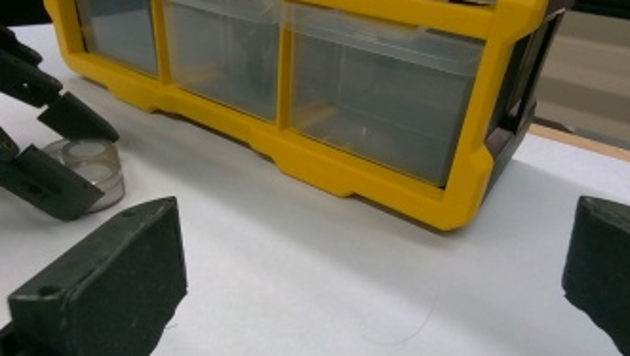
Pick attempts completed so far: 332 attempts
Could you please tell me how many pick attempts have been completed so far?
332 attempts

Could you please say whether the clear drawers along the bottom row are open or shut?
They are shut.

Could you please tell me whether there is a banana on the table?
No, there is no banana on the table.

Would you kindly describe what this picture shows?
A yellow-framed organizer with clear drawers stands on a white surface, with dark gripper jaws in the foreground and another dark gripper around a small clear round object at the left.

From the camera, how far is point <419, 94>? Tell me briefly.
Point <419, 94> sits 8.4 in from the camera.

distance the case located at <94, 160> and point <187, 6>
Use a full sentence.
The Euclidean distance from the case located at <94, 160> to point <187, 6> measures 4.9 in.

